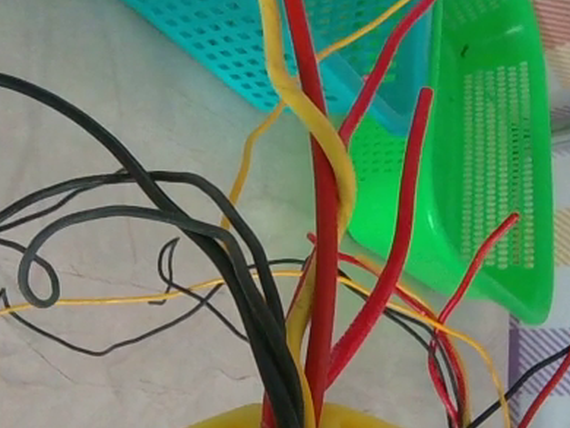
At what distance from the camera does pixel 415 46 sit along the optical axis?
0.370 meters

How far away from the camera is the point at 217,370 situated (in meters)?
0.335

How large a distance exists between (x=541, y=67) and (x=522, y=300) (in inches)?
10.86

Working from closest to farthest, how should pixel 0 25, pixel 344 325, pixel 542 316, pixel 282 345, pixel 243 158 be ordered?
1. pixel 282 345
2. pixel 0 25
3. pixel 243 158
4. pixel 344 325
5. pixel 542 316

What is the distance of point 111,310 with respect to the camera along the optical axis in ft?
0.943

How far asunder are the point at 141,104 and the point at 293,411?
27.5 centimetres

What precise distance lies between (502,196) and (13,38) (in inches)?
18.97

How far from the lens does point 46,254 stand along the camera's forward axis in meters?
0.265

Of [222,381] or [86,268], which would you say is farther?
[222,381]

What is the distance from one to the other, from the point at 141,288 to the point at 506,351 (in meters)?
0.538

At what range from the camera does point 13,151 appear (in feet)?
0.857

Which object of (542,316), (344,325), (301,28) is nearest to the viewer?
(301,28)

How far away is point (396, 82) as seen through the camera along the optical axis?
362 millimetres

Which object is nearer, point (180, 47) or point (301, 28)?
point (301, 28)

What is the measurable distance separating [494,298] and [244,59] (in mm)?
271

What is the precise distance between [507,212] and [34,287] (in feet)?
1.545

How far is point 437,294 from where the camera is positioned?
0.568m

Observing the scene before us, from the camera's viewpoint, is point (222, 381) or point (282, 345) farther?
point (222, 381)

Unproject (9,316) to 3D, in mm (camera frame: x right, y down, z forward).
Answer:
(-120, 45, 248)

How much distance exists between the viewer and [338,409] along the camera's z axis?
0.087m

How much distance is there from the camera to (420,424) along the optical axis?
0.507 meters

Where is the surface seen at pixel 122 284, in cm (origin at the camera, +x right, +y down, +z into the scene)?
(-8.4, 3.6, 29.4)

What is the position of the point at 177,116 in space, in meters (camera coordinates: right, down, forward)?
(-0.064, -0.058, 0.341)
